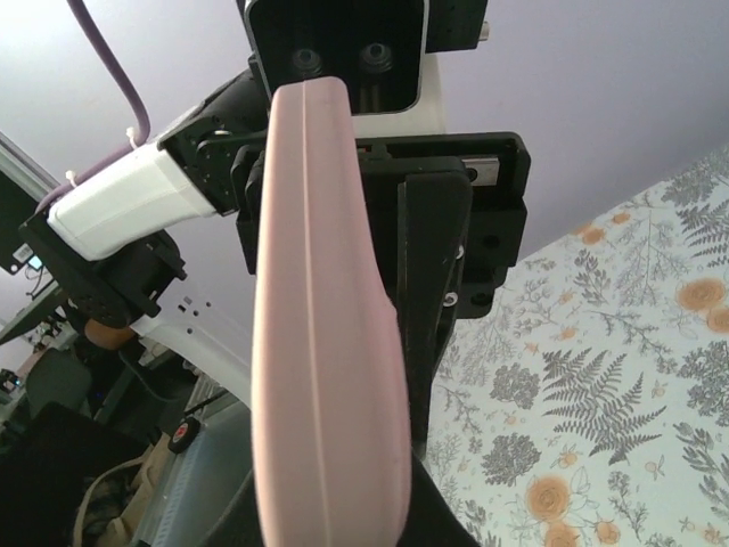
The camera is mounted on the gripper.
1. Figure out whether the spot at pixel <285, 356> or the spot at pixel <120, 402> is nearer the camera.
the spot at pixel <285, 356>
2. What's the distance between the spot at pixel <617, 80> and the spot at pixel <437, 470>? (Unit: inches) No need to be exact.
21 in
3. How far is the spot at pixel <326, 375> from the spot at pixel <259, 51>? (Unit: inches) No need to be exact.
4 in
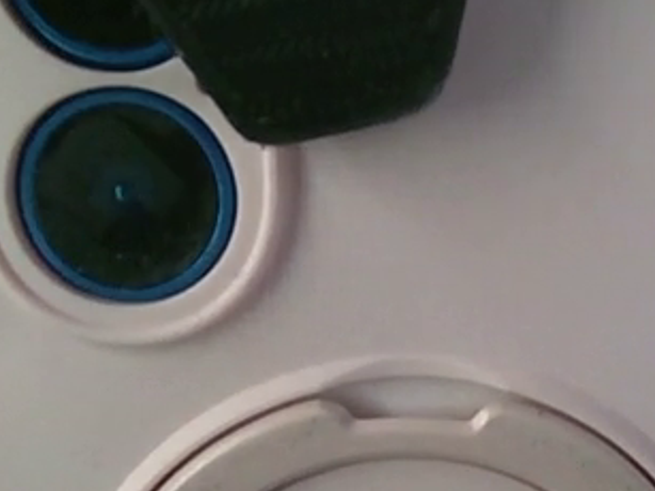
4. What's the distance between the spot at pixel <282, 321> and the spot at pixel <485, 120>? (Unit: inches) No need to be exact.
1 in
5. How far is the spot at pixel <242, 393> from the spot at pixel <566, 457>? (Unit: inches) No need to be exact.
1 in
